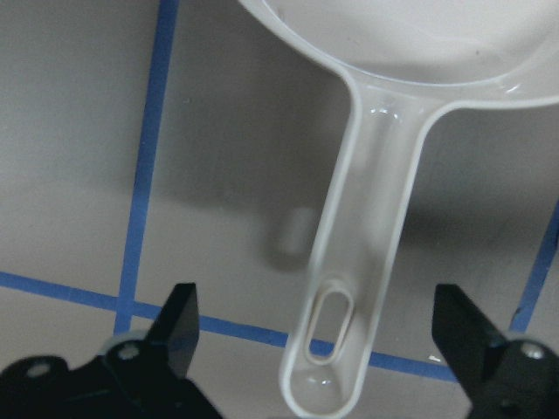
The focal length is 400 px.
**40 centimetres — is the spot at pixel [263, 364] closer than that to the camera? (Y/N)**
Y

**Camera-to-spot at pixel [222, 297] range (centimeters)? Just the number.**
23.9

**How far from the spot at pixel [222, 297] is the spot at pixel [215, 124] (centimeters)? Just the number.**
10.1

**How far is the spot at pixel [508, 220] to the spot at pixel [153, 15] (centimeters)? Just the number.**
23.0

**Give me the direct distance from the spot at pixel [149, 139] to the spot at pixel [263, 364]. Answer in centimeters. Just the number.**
14.8

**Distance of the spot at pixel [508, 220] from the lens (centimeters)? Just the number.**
23.1

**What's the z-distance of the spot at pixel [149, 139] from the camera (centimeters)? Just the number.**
23.0

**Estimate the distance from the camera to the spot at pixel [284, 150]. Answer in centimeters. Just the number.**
22.9

